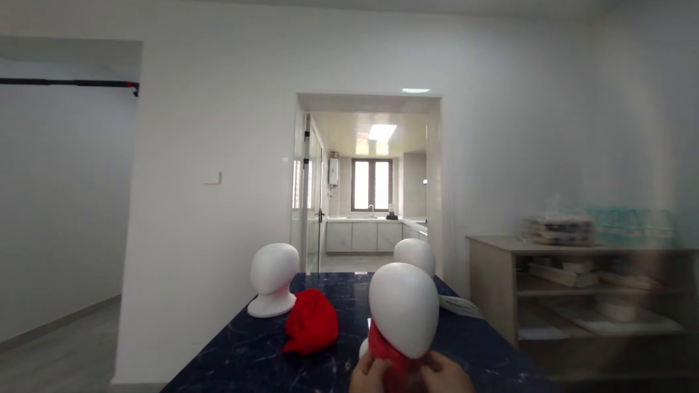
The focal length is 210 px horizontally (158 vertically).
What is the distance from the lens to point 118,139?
1.222 meters

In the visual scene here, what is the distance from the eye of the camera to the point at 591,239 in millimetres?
941

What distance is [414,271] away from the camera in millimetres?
510

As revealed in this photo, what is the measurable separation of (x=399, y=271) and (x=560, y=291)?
1058 mm

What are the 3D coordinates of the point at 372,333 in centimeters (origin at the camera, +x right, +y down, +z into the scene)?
(5.5, 40.5, 48.5)

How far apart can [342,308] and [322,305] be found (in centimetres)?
8.1

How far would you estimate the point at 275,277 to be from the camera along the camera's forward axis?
0.747 meters

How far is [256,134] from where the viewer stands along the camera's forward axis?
1160 millimetres

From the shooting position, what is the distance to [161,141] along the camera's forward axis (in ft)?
3.833

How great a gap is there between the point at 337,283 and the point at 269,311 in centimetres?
35.6

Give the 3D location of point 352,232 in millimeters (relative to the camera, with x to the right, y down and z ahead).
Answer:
(66, 962, 4280)

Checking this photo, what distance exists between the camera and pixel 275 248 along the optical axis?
2.515ft

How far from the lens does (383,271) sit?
54.0 centimetres

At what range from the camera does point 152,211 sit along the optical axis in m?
1.188

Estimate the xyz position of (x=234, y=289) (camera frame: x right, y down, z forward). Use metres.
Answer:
(-0.574, 0.616, 1.112)
